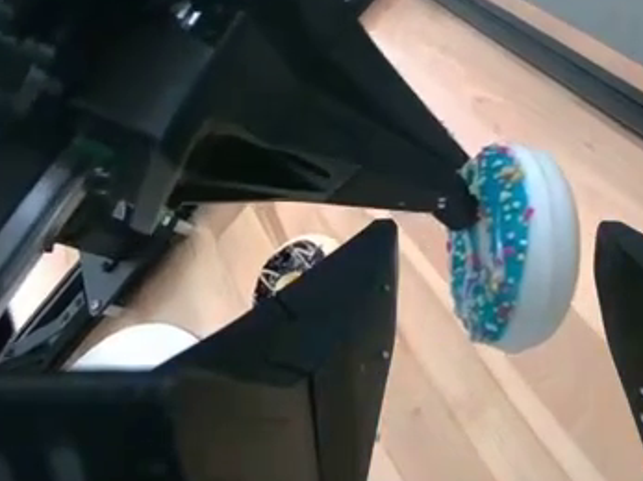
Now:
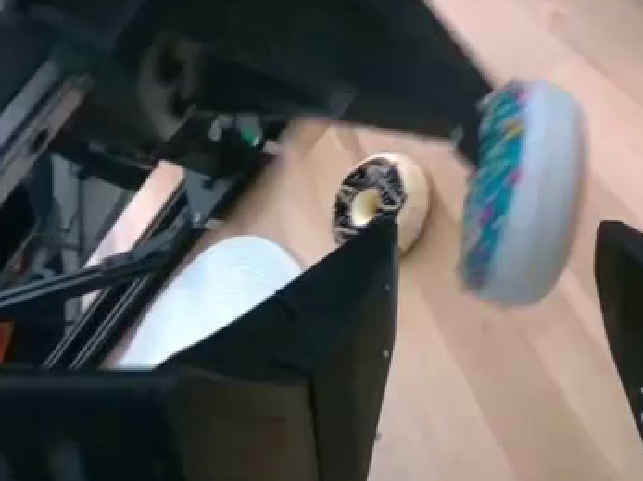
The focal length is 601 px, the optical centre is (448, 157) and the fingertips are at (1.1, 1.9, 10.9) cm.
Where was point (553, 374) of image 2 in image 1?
[485, 460]
